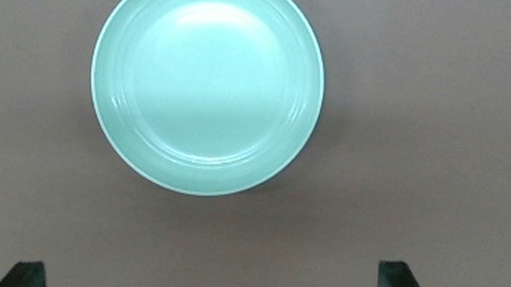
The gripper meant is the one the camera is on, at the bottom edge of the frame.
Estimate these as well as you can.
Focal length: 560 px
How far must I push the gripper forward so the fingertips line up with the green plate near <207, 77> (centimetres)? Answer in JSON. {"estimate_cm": 33.7}
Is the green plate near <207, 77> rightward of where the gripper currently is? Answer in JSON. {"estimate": false}
